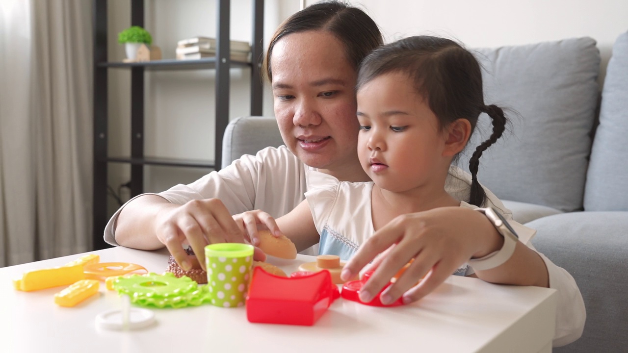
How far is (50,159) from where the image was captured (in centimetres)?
301

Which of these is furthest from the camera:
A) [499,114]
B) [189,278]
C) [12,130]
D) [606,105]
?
[12,130]

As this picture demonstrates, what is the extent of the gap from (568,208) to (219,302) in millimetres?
1862

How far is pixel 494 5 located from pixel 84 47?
2206 millimetres

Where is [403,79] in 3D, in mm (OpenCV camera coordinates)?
(142, -154, 905)

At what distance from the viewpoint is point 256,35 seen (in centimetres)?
294

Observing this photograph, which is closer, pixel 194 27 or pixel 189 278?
pixel 189 278

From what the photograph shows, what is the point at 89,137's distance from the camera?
10.6 ft

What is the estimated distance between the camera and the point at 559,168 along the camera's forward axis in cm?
212

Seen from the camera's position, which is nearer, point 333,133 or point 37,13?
point 333,133

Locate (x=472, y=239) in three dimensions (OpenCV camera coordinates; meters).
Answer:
(0.18, 0.07, 0.64)

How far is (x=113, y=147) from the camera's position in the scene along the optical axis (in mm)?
3537

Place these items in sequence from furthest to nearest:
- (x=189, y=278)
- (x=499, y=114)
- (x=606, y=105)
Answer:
(x=606, y=105)
(x=499, y=114)
(x=189, y=278)

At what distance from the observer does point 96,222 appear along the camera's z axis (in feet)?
10.7

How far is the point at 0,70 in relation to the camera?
279 centimetres

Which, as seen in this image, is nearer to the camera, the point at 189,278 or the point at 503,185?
the point at 189,278

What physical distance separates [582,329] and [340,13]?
0.75 meters

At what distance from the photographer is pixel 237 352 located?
465 millimetres

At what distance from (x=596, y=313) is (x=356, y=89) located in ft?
3.10

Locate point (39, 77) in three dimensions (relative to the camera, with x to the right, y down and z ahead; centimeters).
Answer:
(-142, -51, 295)

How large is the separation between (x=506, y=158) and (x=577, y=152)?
255 mm

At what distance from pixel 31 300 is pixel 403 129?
564 mm

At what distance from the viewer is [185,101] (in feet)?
10.9
